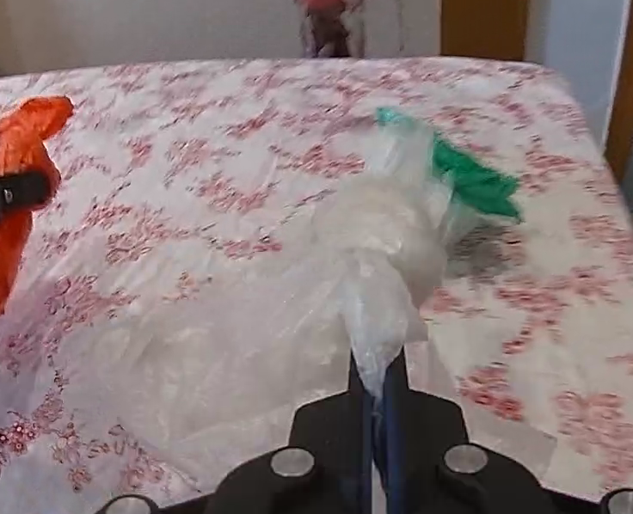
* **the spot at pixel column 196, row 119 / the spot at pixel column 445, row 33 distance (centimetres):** 61.5
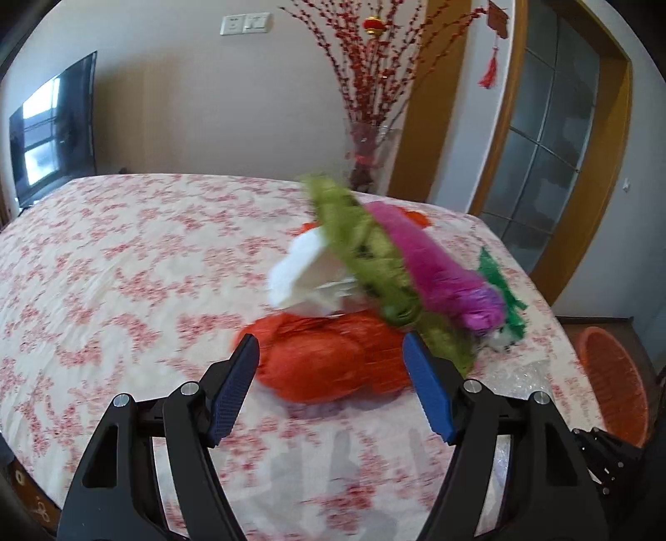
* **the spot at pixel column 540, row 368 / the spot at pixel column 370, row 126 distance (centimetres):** 53.4
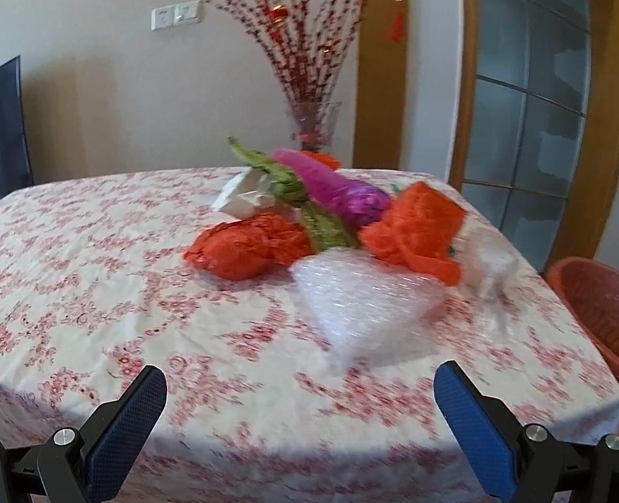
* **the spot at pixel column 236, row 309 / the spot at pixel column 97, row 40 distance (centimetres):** 122.8
